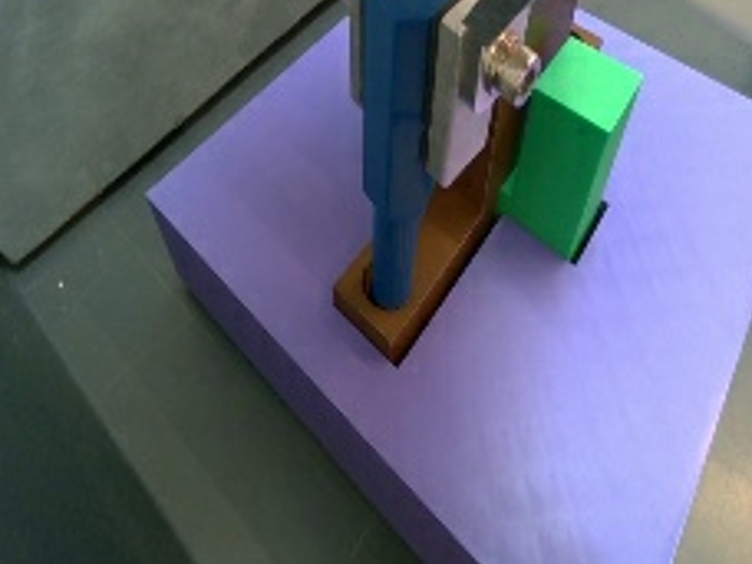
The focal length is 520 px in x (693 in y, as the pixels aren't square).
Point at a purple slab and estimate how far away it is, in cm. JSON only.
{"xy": [542, 443], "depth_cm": 17.9}
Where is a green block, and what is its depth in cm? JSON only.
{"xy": [578, 110], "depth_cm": 18.1}
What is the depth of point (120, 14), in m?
0.313
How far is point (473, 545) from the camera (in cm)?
16.3
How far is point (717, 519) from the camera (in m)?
0.214
